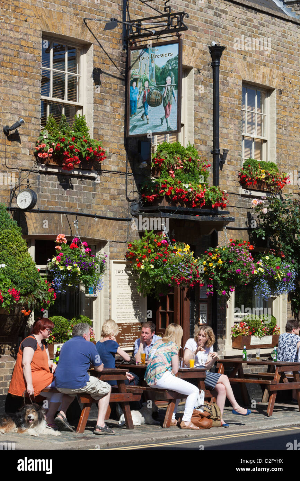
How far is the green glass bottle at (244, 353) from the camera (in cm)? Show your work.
Edges: (244, 345), (244, 360)
True size ≈ 28.8 cm
Apparent size = 360 - 345 = 15 px
Focal length ≈ 710 px
Distance = focal length * true size / apparent size = 710 * 28.8 / 15 = 1363.2 cm
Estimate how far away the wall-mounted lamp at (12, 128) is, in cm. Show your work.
Edges: (4, 133), (22, 119)
True size ≈ 36.8 cm
Apparent size = sqrt((22 - 4)^2 + (133 - 119)^2) = 23 px
Distance = focal length * true size / apparent size = 710 * 36.8 / 23 = 1136.0 cm
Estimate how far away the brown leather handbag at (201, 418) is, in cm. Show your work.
Edges: (190, 420), (212, 420)
True size ≈ 31.2 cm
Apparent size = 212 - 190 = 22 px
Distance = focal length * true size / apparent size = 710 * 31.2 / 22 = 1006.9 cm
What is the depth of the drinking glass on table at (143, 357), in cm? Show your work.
Edges: (143, 352), (143, 364)
True size ≈ 18.9 cm
Apparent size = 364 - 352 = 12 px
Distance = focal length * true size / apparent size = 710 * 18.9 / 12 = 1118.2 cm
